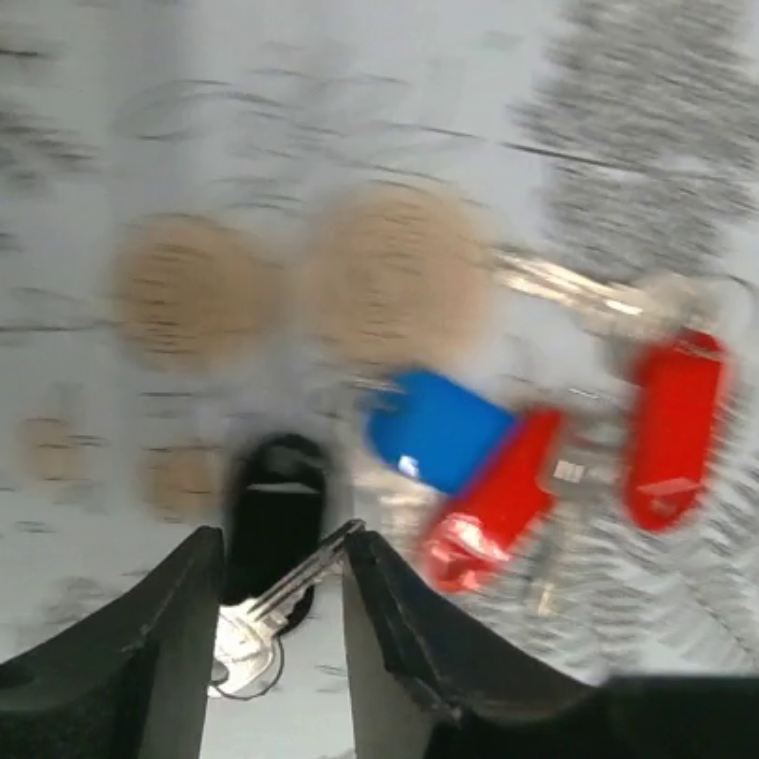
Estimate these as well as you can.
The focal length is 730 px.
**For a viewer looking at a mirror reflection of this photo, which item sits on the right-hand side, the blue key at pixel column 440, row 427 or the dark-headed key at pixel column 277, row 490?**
the dark-headed key

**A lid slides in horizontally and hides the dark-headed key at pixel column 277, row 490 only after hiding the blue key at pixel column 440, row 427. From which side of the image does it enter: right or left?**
right

